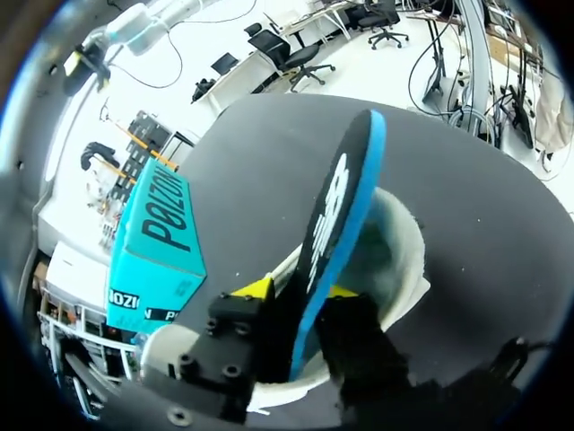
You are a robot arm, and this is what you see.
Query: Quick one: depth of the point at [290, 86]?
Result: ~223.8 cm
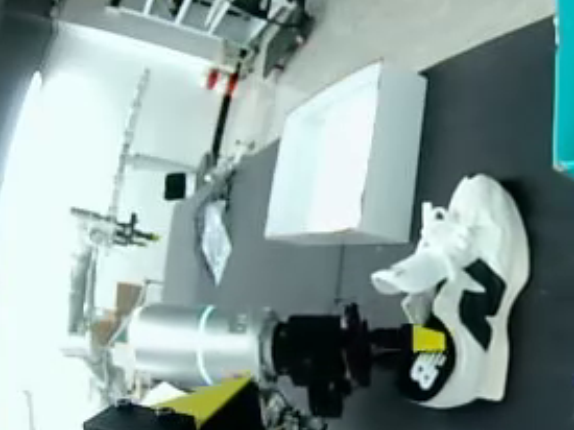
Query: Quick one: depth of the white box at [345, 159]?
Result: ~90.8 cm
